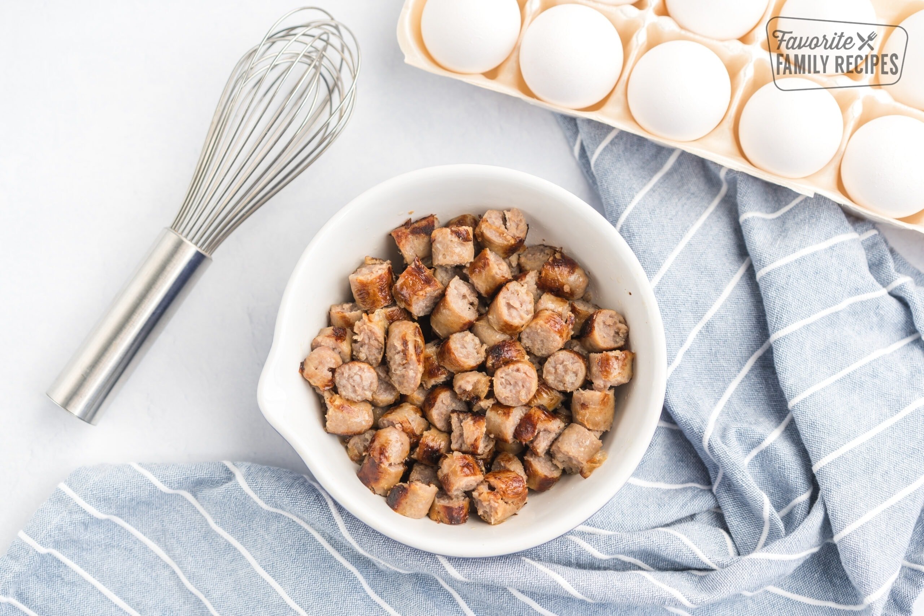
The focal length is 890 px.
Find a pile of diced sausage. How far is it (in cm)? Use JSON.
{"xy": [469, 369], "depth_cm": 35.7}
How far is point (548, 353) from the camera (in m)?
0.36
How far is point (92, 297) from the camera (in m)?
0.43
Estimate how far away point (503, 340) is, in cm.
35.9
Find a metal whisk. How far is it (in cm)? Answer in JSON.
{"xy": [228, 185], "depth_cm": 41.2}
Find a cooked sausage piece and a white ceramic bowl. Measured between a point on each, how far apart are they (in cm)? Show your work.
Cooked sausage piece: pixel (405, 355), depth ≈ 34.5 cm
White ceramic bowl: pixel (373, 239), depth ≈ 37.2 cm
Difference across the image ≈ 5.0 cm
Depth difference = 37.2 - 34.5 = 2.7 cm
Straight-line distance = sqrt(difference across the image^2 + depth difference^2) = sqrt(5.0^2 + 2.7^2) = 5.7 cm
